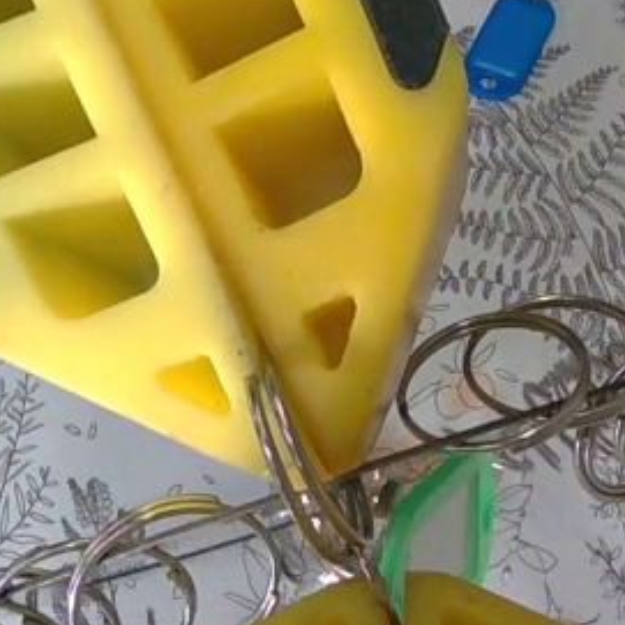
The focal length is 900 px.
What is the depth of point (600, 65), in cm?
30.3
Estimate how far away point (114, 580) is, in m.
0.227
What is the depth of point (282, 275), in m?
0.077
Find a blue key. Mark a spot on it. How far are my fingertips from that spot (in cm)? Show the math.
Where the fingertips would meet: pixel (394, 623), depth ~ 9.3 cm
Blue key: pixel (506, 49), depth ~ 30.0 cm
Ahead = object depth - fingertip depth = 30.0 - 9.3 = 20.7 cm
Right of the fingertips ~ 4.0 cm
Down from the fingertips ~ -11.3 cm
Distance = sqrt(ahead**2 + right**2 + down**2) = sqrt(20.7**2 + 4.0**2 + (-11.3)**2) = 23.9 cm
